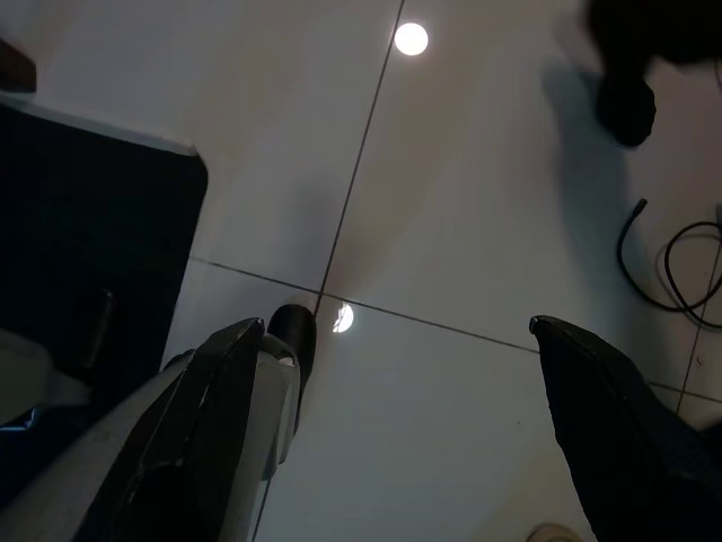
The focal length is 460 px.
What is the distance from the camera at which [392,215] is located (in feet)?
2.10

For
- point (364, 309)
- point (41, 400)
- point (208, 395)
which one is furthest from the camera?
point (364, 309)

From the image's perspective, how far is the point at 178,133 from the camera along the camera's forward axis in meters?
0.63

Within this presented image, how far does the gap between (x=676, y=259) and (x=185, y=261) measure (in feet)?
2.32

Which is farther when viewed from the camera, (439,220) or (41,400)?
(439,220)

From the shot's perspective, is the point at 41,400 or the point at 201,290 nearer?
the point at 41,400

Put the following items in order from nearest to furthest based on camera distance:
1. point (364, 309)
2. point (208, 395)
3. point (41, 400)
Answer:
point (208, 395) → point (41, 400) → point (364, 309)

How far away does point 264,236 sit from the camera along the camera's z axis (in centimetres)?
64.1

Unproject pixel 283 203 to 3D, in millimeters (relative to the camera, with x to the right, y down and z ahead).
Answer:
(-110, -88, 646)

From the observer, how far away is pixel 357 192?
0.64m

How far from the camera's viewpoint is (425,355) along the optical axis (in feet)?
2.08

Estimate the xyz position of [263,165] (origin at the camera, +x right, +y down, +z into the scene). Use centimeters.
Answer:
(-13.8, -14.1, 64.2)

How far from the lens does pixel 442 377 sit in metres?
0.64

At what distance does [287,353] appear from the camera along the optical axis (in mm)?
406

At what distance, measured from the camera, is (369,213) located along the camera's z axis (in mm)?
635

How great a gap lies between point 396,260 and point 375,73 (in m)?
0.26

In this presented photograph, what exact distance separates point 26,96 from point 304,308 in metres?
0.48

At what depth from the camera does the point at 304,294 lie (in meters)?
0.64

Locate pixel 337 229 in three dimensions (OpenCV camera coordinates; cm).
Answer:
(-3.3, -5.0, 62.7)

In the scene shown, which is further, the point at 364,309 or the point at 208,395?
the point at 364,309

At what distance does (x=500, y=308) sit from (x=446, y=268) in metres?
0.10

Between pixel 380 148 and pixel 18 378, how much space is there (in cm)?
47.7

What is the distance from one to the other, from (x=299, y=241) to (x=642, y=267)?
0.50 m
